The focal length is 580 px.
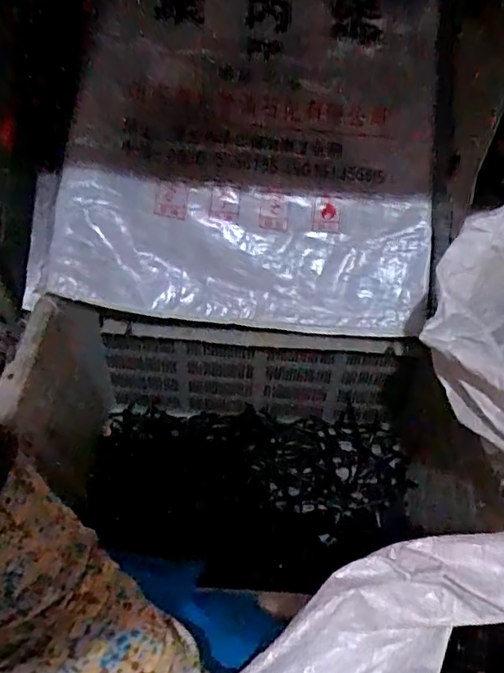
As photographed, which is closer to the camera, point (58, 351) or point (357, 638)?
point (357, 638)

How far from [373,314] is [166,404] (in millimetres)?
393

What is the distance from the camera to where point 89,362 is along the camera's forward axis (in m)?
0.959

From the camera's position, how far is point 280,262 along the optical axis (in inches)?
35.09

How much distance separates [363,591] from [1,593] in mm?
238

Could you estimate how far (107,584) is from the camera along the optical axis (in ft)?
1.176

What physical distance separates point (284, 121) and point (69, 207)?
36.2 centimetres

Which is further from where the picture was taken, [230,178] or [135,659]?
[230,178]

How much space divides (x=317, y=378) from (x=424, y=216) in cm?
30.5

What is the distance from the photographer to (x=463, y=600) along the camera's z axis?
404 millimetres

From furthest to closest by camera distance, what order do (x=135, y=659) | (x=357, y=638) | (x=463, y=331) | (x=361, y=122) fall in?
(x=361, y=122) > (x=463, y=331) > (x=357, y=638) > (x=135, y=659)

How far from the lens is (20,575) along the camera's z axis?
322 millimetres

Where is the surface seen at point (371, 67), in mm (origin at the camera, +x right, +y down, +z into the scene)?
(164, -367, 787)

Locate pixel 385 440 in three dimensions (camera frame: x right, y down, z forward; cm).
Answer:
(23.4, 18.2, 99.6)

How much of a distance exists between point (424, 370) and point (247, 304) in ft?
0.957

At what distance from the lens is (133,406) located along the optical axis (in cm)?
101.3

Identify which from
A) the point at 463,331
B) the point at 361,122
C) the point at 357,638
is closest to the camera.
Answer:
the point at 357,638

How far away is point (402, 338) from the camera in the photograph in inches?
33.79

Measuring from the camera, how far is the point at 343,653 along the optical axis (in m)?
0.418

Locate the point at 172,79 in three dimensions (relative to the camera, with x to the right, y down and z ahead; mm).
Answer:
(-121, -391, 890)

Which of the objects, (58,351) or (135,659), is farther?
(58,351)

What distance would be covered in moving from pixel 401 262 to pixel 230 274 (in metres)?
0.263

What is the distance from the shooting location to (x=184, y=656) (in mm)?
358
